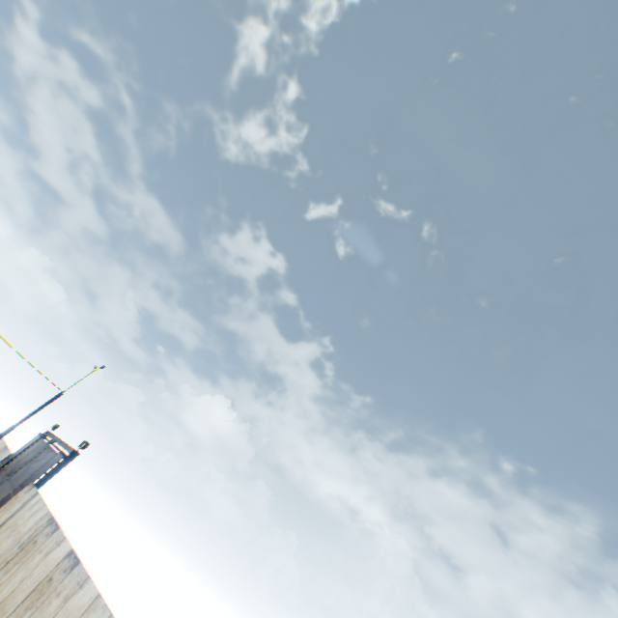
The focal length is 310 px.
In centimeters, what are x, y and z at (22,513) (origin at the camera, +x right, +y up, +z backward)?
(-1520, -1084, -1641)

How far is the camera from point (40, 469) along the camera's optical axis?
20.7 metres

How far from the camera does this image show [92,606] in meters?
9.29

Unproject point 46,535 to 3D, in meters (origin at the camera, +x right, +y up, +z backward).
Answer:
(-11.54, -9.97, -13.60)

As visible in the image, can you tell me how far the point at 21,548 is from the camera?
536 inches

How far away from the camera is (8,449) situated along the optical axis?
28141 mm

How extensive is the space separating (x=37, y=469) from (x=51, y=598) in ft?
48.6

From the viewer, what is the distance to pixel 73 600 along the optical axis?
9.83 metres

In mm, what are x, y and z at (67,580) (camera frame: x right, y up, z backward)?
(-8366, -9402, -10688)

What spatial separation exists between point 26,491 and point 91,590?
13321mm

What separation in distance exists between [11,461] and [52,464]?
34.1 ft

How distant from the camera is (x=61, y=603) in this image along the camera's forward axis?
32.7 ft

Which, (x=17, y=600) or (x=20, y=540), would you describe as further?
(x=20, y=540)

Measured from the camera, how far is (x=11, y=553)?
13.7m

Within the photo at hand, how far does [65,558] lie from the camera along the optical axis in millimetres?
11719

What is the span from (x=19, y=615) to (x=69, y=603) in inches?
92.6

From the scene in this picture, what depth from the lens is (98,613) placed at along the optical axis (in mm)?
8977

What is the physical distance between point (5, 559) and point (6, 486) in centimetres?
1092

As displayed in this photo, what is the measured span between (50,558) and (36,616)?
8.27 ft
